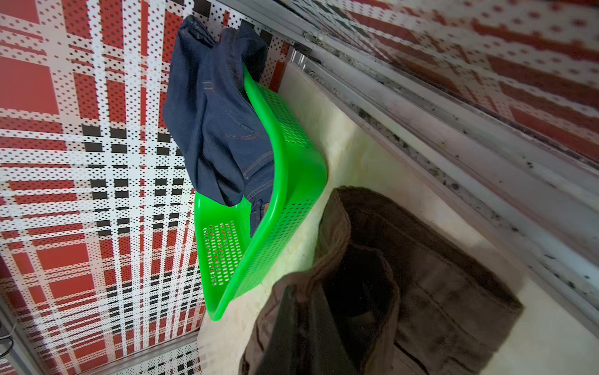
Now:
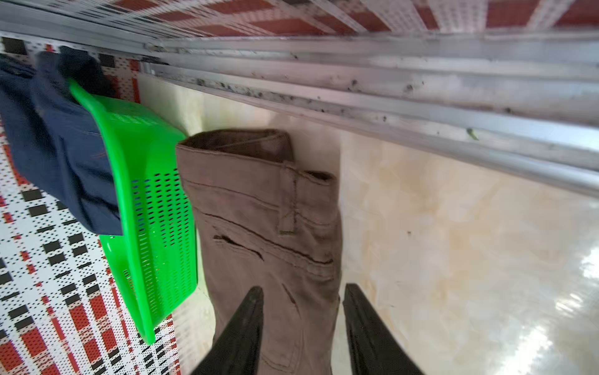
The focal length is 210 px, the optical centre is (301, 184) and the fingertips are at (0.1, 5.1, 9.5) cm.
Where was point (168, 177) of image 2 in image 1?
[301, 205]
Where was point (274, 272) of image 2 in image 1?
out of view
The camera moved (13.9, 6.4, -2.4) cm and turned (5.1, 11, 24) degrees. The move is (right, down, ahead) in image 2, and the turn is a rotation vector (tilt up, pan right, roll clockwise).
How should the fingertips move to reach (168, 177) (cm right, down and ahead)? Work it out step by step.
In image 1: (301, 205)
Lens distortion: small
Corrected for the turn = (301, 205) rotated by (-5.1, -11, -24) degrees = (274, 231)
Disparity in x = 274 − 168 = 106 px
Pixels from centre = 274 − 301 = -27 px
Depth = (focal length × move right − pixels from centre × move ahead) / disparity = (210 × 13.9 − (-27) × (-2.4)) / 106 = (2919 − 64.8) / 106 = 2854.2 / 106 = 26.9 cm
Right of the camera = (x − centre x) × depth / focal length = (168 − 301) × 26.9 / 210 = -17.0 cm
Down from the camera = (y − centre y) × depth / focal length = (177 − 184) × 26.9 / 210 = -0.9 cm
Offset = (right, down, depth) − fingertips = (-17.0, -0.9, 26.9) − (0.1, 5.1, 9.5) = (-17.1, -6.0, 17.4) cm
Between the fingers? no
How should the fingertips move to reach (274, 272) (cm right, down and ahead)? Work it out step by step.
In image 1: out of view, so can't triangulate
Depth by eye ≈ 18.5 cm
Right of the camera ≈ -2.4 cm
Down from the camera ≈ 7.2 cm
Offset = (right, down, depth) − fingertips = (-2.4, 7.2, 18.5) − (0.1, 5.1, 9.5) = (-2.5, 2.1, 9.0) cm
Between the fingers? no
